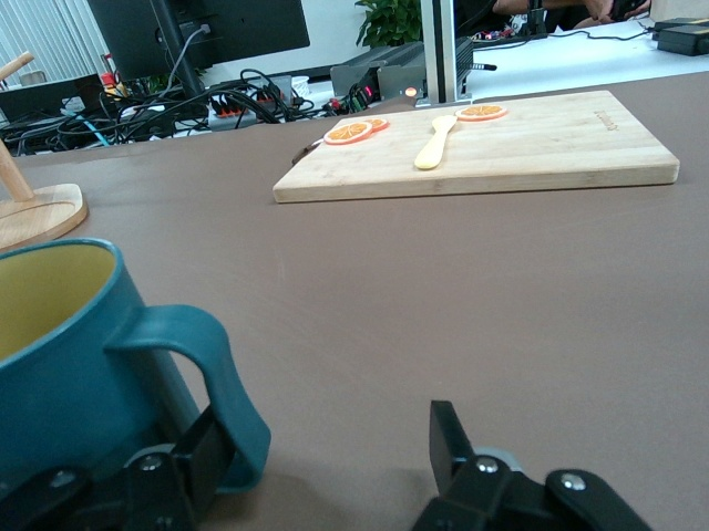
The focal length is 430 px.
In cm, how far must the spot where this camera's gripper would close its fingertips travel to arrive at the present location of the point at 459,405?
5.8

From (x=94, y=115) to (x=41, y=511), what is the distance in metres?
1.020

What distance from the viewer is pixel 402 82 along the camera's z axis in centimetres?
71.1

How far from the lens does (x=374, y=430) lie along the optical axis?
181 mm

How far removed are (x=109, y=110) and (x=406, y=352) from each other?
3.199 ft

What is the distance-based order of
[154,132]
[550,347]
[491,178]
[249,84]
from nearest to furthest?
[550,347] → [491,178] → [249,84] → [154,132]

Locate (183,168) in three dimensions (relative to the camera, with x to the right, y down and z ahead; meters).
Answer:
(-0.237, -0.138, 0.582)

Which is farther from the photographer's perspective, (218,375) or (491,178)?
(491,178)

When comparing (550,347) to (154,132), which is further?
(154,132)

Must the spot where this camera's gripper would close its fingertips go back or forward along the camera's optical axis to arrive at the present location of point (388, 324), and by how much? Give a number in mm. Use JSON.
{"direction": "forward", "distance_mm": 73}

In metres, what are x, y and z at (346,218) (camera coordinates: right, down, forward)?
(-0.010, -0.044, 0.362)

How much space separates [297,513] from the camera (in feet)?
0.512

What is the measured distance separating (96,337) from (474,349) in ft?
0.529

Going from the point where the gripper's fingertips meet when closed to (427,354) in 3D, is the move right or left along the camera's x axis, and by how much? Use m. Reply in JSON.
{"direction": "right", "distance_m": 0.045}

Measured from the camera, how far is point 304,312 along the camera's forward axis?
260mm

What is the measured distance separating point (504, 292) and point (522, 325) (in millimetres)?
29

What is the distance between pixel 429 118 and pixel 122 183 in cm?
41.2

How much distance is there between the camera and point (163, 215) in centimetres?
44.1

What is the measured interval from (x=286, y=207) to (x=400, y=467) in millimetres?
286

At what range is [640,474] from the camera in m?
0.148

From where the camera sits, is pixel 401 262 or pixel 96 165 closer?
pixel 401 262

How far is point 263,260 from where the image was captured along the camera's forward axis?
0.324 metres

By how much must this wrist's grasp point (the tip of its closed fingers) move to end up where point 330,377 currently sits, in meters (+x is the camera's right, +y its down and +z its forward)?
(-0.003, -0.009, 0.047)

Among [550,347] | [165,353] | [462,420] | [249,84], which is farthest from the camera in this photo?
[249,84]

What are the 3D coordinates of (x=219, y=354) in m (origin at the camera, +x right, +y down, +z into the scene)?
(-0.041, 0.025, 0.127)

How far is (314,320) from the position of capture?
252mm

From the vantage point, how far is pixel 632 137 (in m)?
0.361
